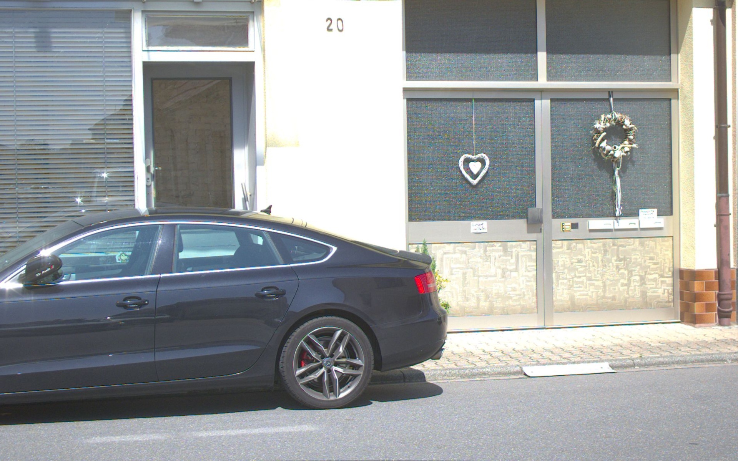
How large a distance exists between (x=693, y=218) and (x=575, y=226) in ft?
4.04

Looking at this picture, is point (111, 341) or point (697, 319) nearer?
point (111, 341)

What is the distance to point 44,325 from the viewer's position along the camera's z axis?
8.43 metres

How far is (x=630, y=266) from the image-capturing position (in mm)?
12891

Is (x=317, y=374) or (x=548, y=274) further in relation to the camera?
(x=548, y=274)

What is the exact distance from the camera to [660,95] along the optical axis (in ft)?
42.5

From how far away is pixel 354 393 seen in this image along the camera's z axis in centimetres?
894

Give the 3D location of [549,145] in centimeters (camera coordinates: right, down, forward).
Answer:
(176, -77, 1264)

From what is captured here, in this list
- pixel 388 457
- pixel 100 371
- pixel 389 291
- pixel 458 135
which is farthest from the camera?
pixel 458 135

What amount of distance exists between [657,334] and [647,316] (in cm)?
31

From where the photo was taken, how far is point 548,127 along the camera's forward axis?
12674 millimetres

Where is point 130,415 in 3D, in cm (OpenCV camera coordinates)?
(-165, 132, 922)

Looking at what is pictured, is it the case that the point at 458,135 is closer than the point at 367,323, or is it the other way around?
the point at 367,323

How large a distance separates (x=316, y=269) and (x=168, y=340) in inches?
45.2

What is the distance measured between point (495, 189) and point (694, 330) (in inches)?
95.4

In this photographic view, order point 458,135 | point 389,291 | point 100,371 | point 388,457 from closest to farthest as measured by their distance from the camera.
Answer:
point 388,457 → point 100,371 → point 389,291 → point 458,135

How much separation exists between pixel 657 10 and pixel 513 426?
19.6 ft

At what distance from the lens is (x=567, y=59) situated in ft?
41.5

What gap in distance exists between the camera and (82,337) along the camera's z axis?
335 inches

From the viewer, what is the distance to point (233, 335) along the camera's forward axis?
8.77 m

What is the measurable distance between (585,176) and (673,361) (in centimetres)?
227

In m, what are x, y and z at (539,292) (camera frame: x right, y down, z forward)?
(1.66, 0.64, 12.68)

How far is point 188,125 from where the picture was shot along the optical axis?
1556cm
